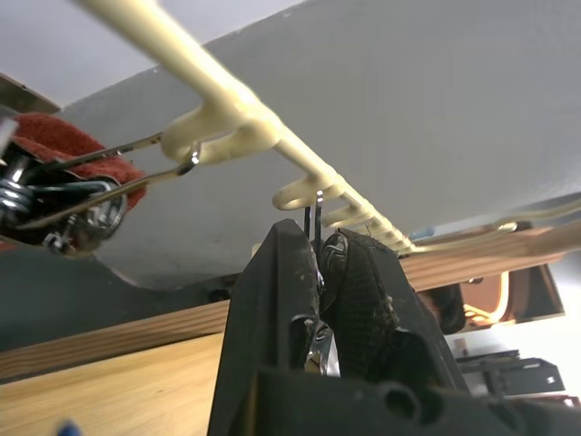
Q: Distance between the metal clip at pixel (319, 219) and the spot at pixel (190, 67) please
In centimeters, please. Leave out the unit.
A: 5.7
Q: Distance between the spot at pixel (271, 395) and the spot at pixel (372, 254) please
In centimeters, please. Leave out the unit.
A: 3.9
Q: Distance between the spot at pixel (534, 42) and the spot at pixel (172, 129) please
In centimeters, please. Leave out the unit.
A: 53.0
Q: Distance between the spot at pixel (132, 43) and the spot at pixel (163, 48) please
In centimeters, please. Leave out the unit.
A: 0.5
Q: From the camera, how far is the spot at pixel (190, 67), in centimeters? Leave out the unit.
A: 6.7
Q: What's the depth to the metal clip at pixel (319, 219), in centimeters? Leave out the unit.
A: 10.8
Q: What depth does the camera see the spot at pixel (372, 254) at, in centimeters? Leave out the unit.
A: 7.7
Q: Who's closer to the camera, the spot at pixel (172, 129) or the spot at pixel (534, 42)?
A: spot at pixel (172, 129)
